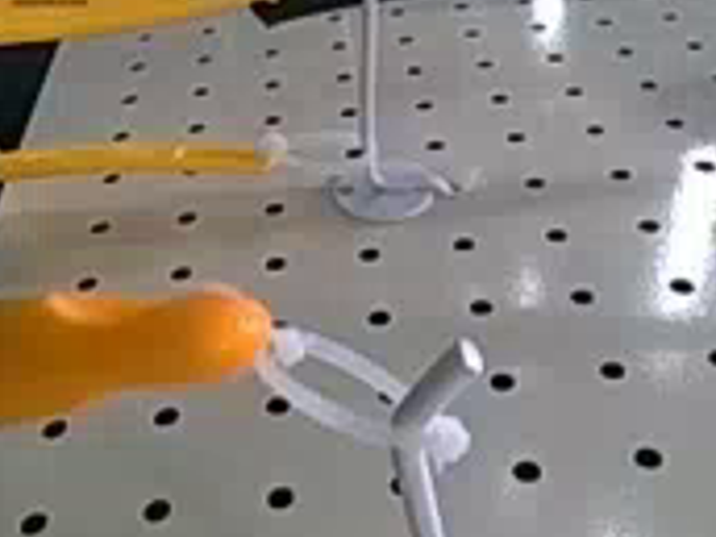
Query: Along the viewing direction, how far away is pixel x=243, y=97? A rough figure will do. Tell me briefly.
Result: The camera is 36 cm from pixel x=243, y=97.
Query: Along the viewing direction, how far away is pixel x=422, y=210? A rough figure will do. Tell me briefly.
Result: The camera is 29 cm from pixel x=422, y=210.
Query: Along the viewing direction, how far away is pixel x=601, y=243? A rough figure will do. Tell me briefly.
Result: The camera is 27 cm from pixel x=601, y=243.
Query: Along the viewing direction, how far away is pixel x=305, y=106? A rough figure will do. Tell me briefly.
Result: The camera is 35 cm from pixel x=305, y=106.
